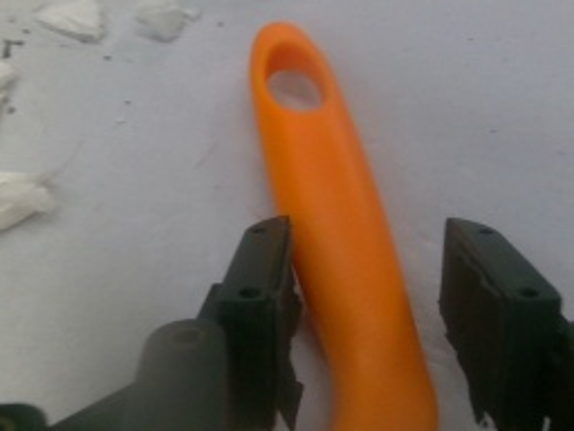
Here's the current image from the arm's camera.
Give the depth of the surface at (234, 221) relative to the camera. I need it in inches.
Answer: 5.0 in
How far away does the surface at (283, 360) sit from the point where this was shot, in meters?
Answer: 0.075 m
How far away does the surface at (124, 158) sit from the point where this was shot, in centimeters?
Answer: 13.5 cm
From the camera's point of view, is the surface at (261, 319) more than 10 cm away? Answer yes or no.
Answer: no
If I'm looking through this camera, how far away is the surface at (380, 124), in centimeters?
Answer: 14.1 cm
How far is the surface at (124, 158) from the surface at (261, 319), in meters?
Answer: 0.082 m
